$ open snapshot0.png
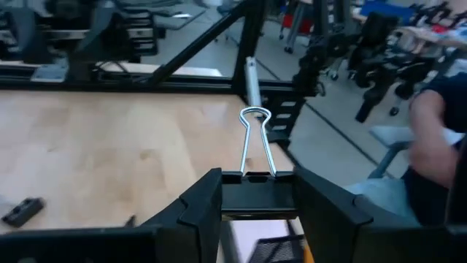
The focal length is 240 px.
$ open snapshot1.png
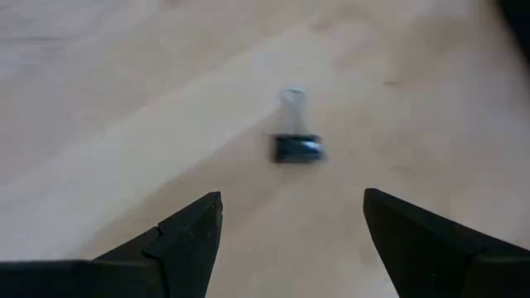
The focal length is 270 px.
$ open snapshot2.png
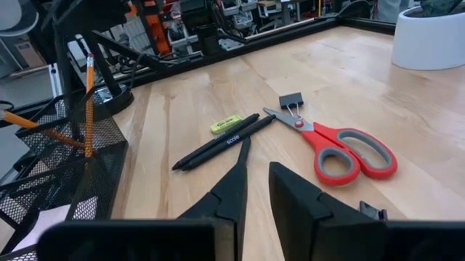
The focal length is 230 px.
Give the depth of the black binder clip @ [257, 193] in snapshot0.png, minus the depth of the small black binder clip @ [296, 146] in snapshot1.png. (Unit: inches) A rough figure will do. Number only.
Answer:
-4
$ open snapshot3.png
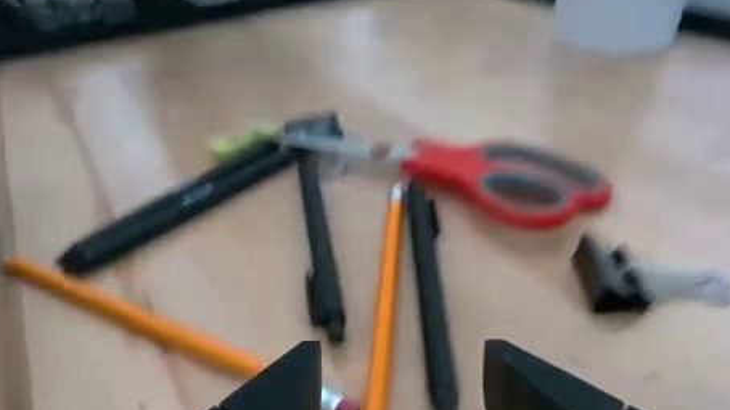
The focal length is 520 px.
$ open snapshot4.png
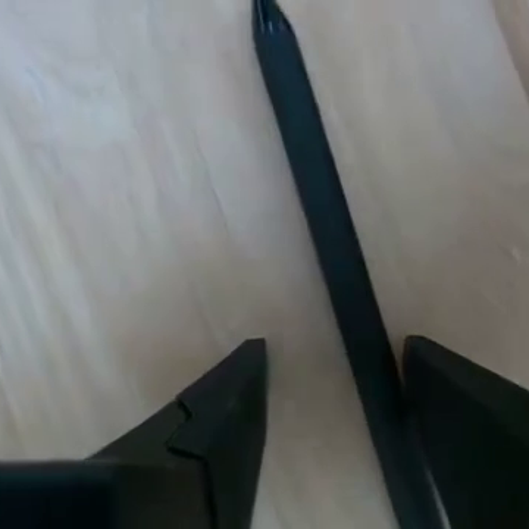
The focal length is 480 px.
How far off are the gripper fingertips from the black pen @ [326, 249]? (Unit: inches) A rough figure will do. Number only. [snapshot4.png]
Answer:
1
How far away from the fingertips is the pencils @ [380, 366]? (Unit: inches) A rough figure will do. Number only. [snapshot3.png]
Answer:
3
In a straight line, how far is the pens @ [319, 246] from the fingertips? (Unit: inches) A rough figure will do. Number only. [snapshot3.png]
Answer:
5
